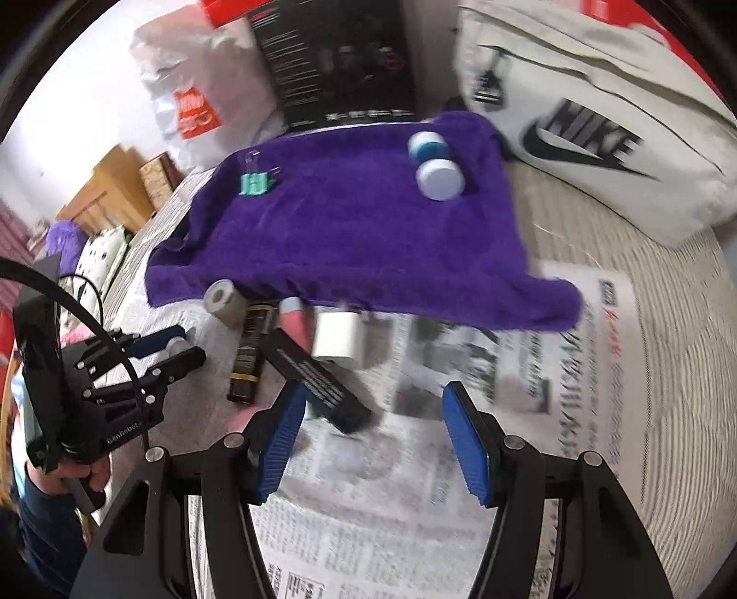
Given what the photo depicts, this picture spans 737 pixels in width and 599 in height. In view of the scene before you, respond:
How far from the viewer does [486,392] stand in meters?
0.15

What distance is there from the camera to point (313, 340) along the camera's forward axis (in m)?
0.19

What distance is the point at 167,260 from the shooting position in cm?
23.8

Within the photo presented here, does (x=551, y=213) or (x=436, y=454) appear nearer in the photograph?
(x=436, y=454)

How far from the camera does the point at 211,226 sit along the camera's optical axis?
0.917 ft

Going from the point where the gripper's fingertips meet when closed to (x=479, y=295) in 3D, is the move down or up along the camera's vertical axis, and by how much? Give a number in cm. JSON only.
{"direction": "up", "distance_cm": 4.6}

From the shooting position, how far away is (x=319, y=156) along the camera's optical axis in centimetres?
29.6

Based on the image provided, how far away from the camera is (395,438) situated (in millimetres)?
151

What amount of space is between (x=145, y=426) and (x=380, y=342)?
167mm

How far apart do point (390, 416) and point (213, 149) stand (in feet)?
1.50

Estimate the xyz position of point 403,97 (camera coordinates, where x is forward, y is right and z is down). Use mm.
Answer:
(297, 38, -288)

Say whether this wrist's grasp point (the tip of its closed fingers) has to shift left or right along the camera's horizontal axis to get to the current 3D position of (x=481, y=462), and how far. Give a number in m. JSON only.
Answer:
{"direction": "right", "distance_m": 0.030}

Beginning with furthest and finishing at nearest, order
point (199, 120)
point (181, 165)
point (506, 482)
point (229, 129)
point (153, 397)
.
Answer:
point (181, 165)
point (229, 129)
point (199, 120)
point (153, 397)
point (506, 482)

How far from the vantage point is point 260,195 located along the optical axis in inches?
11.42

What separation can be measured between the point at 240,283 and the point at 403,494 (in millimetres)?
181

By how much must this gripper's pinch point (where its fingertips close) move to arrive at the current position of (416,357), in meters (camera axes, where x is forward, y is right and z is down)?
(0.045, 0.025, -0.009)

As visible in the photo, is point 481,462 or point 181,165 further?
point 181,165

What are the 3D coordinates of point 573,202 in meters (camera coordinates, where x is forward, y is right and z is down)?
(0.212, 0.195, -0.108)

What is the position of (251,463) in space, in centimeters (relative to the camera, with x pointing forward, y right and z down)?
(6.8, -3.6, 4.4)

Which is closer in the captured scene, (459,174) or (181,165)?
(459,174)

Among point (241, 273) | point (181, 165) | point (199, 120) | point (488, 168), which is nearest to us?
point (241, 273)

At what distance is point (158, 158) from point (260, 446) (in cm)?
87.3

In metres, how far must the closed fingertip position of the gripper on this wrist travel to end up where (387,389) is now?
0.04

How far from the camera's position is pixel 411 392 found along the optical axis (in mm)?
164

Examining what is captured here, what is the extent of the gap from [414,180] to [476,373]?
0.19 metres

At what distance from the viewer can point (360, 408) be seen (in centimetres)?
15.3

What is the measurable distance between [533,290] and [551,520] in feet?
0.44
